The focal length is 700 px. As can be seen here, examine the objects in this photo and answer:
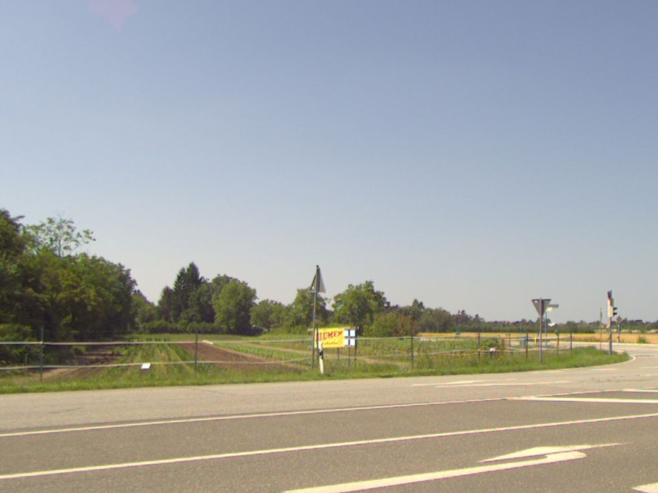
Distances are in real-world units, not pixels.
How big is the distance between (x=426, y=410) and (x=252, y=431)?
10.5ft

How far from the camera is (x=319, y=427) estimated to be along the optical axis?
891cm

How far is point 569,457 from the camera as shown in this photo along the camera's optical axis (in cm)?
717

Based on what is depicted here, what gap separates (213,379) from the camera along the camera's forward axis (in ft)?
56.7

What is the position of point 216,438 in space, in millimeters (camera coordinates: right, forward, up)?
(-1276, 7849, -2101)

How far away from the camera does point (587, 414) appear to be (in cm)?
1040

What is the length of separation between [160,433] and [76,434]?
3.08ft

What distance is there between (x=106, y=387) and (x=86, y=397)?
8.53 feet

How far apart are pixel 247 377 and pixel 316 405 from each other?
7.82 meters

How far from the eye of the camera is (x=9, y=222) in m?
59.8

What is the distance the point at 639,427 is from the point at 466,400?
10.4ft

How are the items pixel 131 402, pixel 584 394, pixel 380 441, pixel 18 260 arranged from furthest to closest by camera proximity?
pixel 18 260 → pixel 584 394 → pixel 131 402 → pixel 380 441

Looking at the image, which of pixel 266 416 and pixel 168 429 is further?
pixel 266 416

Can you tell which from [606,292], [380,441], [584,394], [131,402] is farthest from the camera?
[606,292]

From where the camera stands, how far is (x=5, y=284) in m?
53.4

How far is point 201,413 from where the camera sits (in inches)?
379

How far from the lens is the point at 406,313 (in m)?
76.3

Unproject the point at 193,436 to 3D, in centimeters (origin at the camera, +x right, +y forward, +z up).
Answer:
(-155, 788, -208)

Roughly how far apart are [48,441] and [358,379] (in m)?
10.3

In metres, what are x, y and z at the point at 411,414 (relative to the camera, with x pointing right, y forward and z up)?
(1.21, 10.15, -2.37)

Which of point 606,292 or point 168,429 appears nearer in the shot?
point 168,429

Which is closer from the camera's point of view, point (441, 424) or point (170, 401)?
point (441, 424)

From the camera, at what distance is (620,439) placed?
8.33 metres
